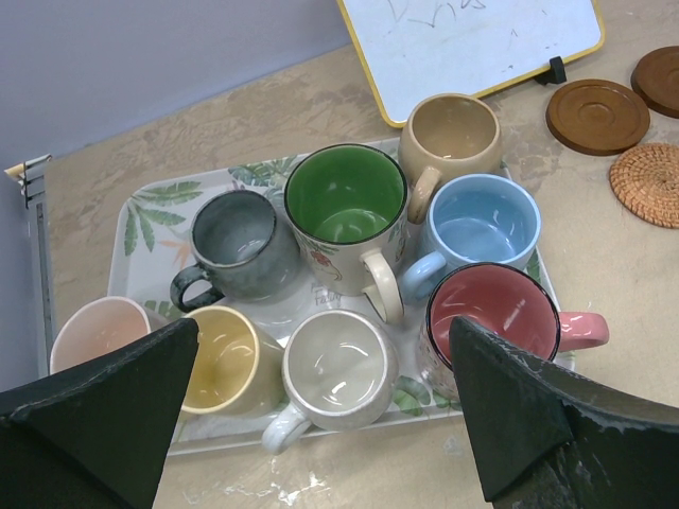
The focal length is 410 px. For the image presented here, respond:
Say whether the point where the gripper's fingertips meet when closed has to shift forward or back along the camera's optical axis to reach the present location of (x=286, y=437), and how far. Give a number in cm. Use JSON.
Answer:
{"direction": "forward", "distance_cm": 15.1}

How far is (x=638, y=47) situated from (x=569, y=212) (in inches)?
10.93

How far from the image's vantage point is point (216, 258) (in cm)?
39.7

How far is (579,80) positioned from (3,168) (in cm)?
77.4

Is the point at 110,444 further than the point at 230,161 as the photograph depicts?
No

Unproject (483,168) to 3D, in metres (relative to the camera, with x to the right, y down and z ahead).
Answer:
(0.127, -0.083, 0.378)

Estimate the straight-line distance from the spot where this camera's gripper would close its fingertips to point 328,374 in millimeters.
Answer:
244

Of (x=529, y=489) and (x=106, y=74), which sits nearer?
(x=529, y=489)

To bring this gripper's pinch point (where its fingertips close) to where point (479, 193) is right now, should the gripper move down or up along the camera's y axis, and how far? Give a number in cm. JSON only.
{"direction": "up", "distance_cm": 8.5}

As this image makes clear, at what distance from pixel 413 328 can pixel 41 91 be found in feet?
1.74

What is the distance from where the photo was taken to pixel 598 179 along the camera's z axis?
1.476 feet

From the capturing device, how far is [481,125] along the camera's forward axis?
40.7 cm

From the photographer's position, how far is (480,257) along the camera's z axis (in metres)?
0.41

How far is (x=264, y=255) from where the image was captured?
353mm

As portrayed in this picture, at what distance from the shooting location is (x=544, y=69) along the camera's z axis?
49.4 cm

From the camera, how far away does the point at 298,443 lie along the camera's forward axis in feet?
1.21

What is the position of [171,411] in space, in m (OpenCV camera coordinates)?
(-0.053, 0.047, 0.126)

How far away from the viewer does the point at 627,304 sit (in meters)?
0.39

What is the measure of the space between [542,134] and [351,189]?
25.5 cm

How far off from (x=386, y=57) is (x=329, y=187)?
19.1 centimetres

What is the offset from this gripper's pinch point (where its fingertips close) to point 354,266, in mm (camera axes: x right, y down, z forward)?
(17, -18, 199)

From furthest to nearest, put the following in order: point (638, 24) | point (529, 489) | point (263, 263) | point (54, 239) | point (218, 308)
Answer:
1. point (638, 24)
2. point (54, 239)
3. point (263, 263)
4. point (218, 308)
5. point (529, 489)

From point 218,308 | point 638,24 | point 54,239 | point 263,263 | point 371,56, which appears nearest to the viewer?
point 218,308

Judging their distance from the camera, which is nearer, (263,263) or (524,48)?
(263,263)

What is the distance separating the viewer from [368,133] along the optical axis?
1.695 ft

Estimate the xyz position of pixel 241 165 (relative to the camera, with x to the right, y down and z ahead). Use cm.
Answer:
(-12.7, -11.3, 50.6)

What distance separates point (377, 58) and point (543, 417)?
1.534 ft
